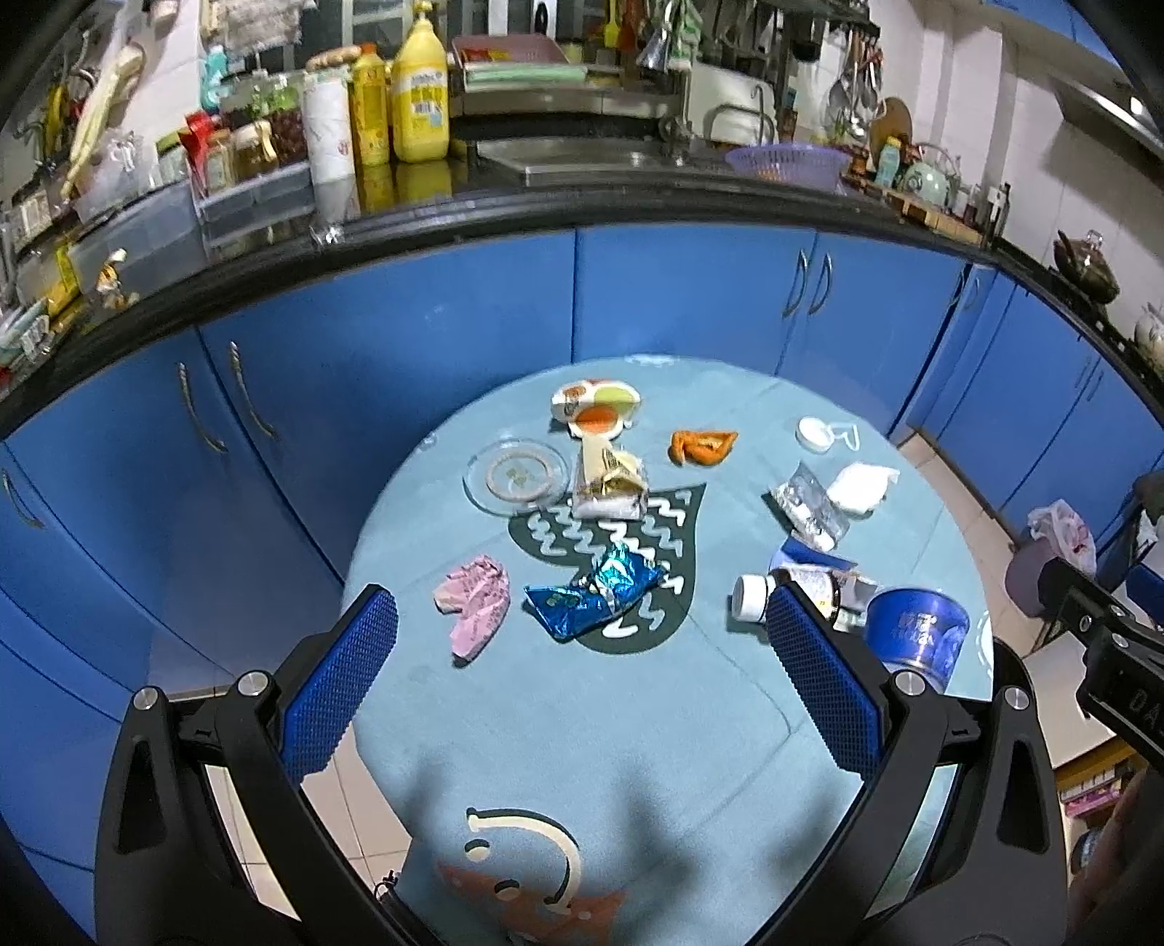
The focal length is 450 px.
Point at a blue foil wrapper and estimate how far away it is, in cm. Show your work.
Pixel: (594, 590)
Endpoints: (539, 621), (651, 561)
Span in pixels = √((651 - 539)² + (621 - 561)²) = 127 px
True span ≈ 8.2 cm
Depth = focal length · true span / span in pixels = 450 · 8.2 / 127 = 29.1 cm
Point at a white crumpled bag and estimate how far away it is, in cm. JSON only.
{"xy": [863, 488], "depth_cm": 34.0}
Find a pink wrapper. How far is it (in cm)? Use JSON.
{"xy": [471, 597], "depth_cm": 26.1}
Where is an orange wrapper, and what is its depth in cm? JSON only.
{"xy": [703, 444], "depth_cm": 38.9}
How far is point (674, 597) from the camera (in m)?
0.29
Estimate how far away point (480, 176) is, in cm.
42.0
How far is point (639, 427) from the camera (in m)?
0.42
